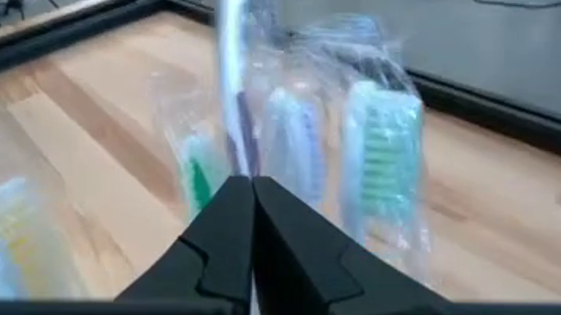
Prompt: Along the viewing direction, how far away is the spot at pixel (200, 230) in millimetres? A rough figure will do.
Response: 79 mm

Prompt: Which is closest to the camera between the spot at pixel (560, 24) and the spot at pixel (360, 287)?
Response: the spot at pixel (360, 287)

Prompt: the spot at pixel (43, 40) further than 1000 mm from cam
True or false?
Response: false

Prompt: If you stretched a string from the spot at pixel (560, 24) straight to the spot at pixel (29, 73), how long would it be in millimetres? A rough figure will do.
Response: 2670 mm

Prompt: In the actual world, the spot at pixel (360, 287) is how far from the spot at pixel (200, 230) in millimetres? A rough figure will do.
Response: 26 mm

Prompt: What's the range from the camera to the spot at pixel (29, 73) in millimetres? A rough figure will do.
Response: 578 mm

